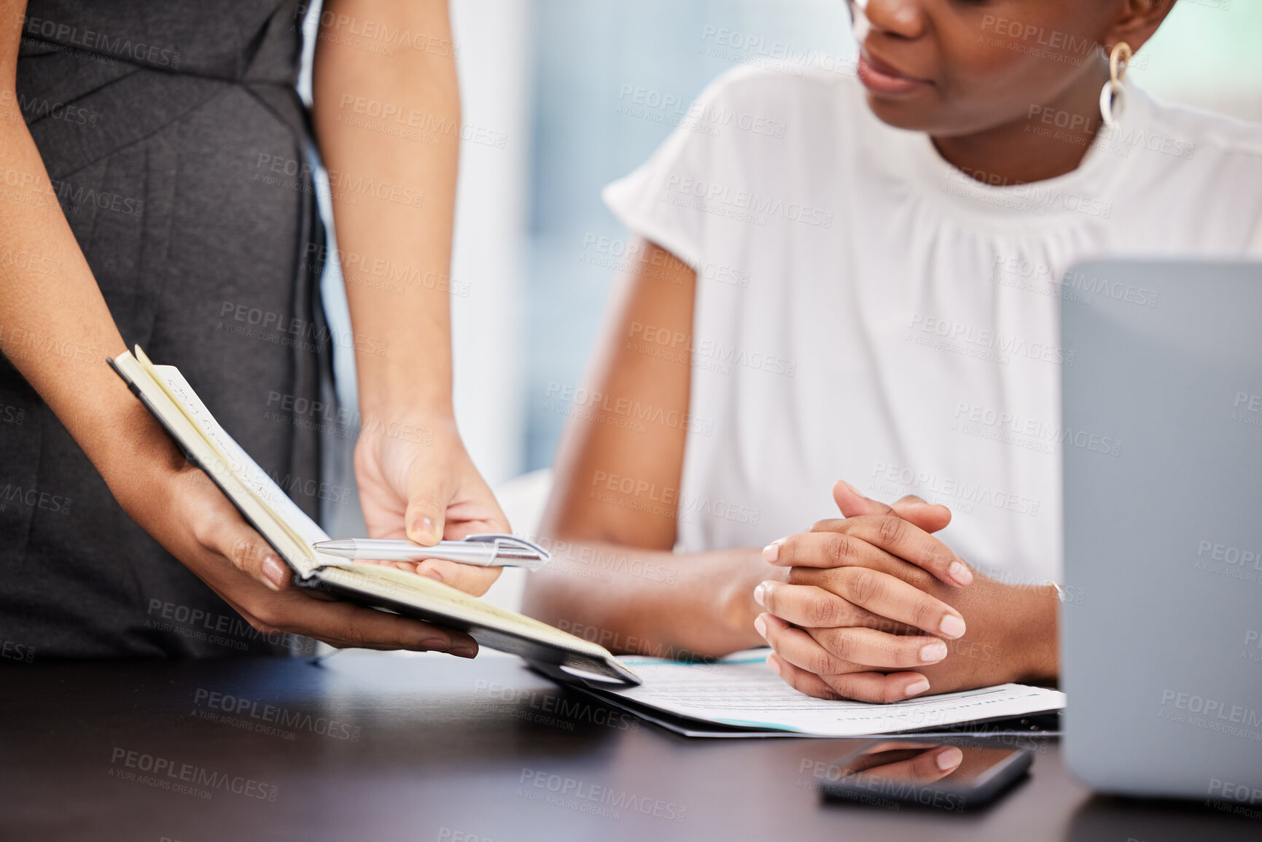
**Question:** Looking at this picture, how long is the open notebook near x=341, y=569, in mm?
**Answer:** roughly 264 millimetres

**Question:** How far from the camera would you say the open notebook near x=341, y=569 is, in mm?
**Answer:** roughly 628 millimetres

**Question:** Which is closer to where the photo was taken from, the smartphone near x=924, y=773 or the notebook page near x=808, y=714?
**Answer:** the smartphone

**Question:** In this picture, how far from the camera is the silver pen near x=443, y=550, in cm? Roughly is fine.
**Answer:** roughly 71 centimetres

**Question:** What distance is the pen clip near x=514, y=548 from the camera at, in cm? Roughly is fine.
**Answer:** roughly 74 centimetres

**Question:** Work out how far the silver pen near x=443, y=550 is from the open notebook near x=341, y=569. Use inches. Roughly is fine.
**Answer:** roughly 4 inches

